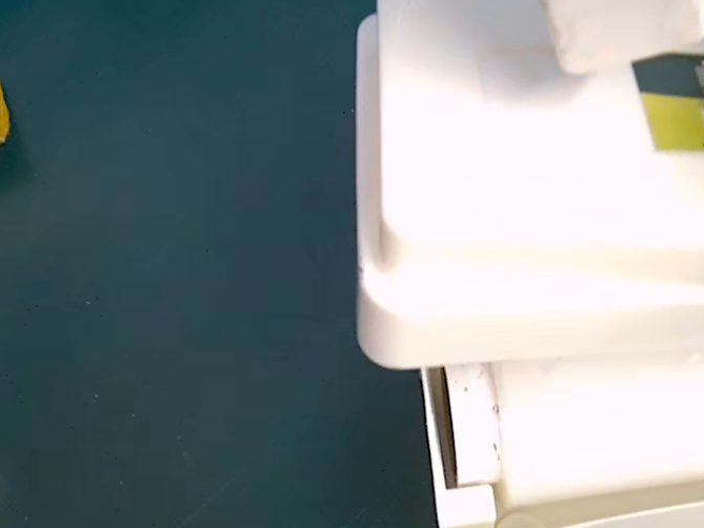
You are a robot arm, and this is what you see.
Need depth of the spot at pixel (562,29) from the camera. 12.2 centimetres
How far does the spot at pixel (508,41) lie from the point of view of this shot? 15.5 centimetres
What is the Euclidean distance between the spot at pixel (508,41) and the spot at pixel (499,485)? 10.7 centimetres
